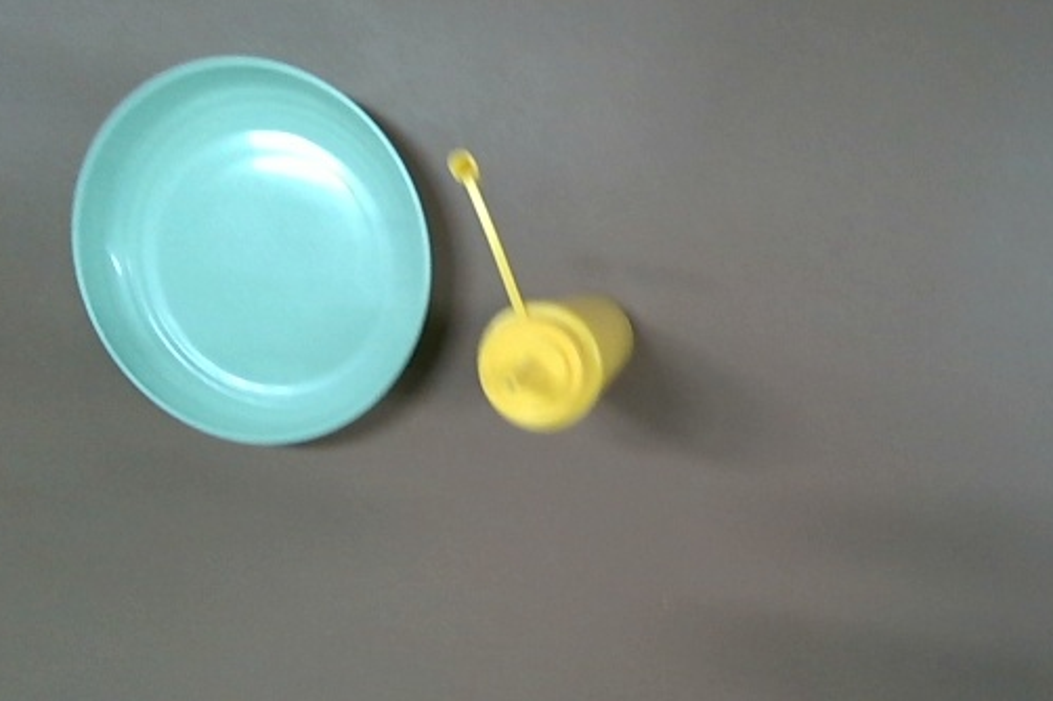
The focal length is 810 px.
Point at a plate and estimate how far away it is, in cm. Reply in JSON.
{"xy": [252, 250], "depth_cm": 44.6}
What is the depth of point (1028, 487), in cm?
43.2
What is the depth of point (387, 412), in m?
0.462
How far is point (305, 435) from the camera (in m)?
0.442
